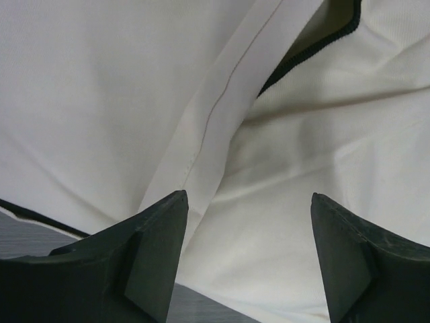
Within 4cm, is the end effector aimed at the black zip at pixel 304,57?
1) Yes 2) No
2) No
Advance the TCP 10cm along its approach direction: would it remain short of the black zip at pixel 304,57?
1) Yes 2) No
2) No
